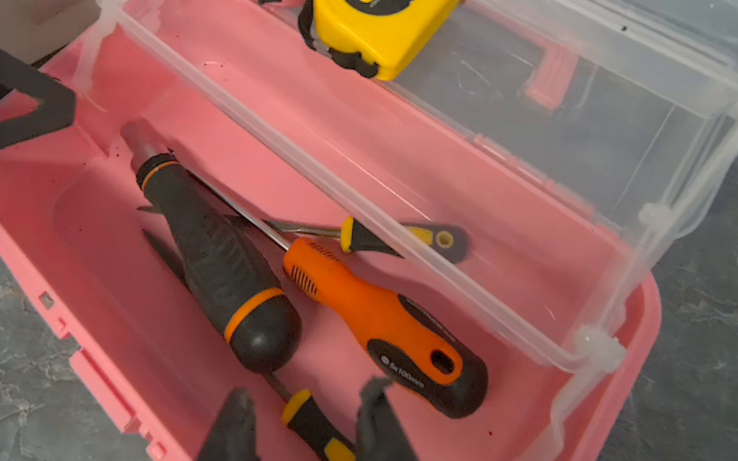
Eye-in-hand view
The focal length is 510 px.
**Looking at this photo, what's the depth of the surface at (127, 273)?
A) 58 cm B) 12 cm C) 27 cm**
C) 27 cm

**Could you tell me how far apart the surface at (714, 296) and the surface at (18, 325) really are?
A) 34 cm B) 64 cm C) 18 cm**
A) 34 cm

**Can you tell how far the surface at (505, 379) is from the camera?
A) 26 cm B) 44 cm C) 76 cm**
A) 26 cm

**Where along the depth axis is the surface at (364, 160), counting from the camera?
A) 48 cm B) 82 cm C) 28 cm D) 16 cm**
C) 28 cm

